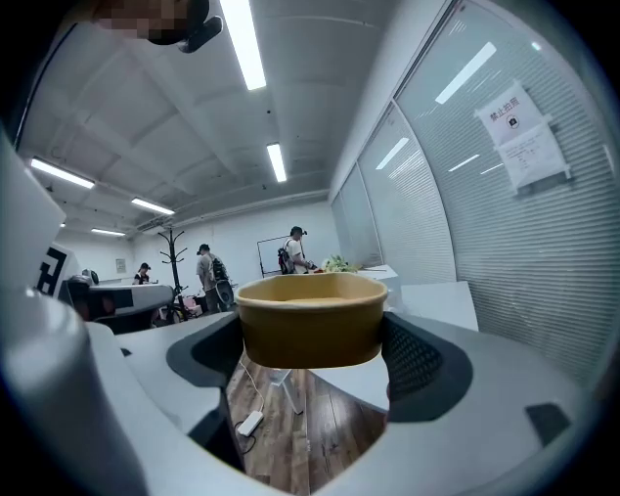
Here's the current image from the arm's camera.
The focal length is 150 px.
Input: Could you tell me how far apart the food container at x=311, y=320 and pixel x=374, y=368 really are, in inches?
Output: 19.6 in
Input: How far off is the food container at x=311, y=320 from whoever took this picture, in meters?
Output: 0.080 m
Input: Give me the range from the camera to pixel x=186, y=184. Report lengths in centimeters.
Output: 367.0 cm
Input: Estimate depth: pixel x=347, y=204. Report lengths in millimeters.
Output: 3105 mm
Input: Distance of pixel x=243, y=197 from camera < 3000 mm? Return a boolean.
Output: false
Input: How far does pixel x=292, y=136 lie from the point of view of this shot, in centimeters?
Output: 291.9 cm
